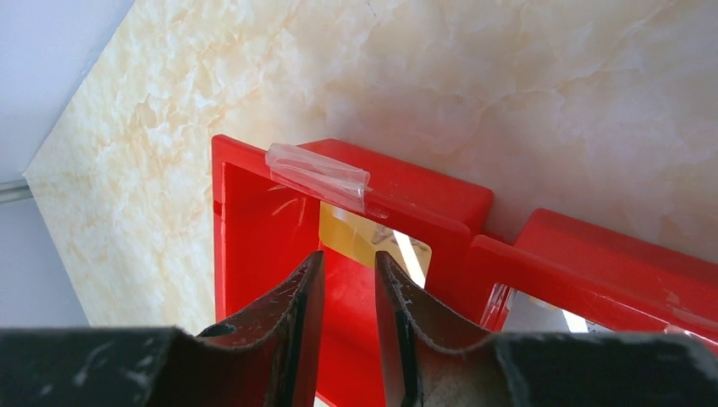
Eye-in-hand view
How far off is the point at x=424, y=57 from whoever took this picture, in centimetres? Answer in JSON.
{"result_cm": 18.0}

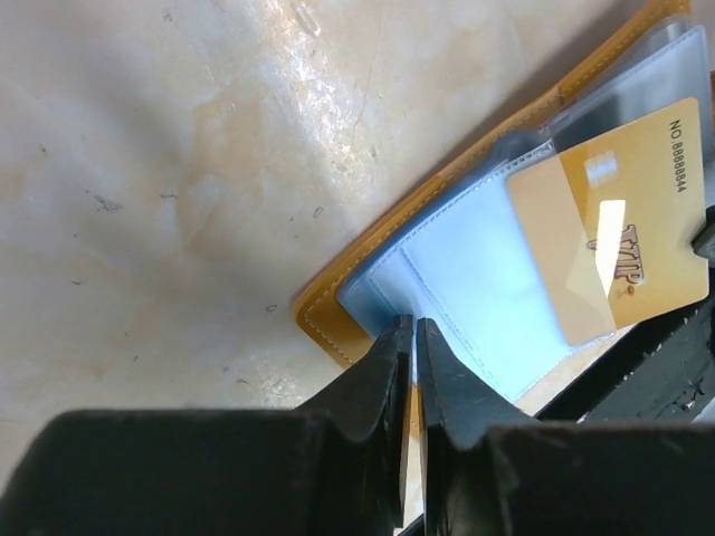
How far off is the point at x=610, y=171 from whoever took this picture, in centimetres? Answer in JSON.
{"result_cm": 13.1}

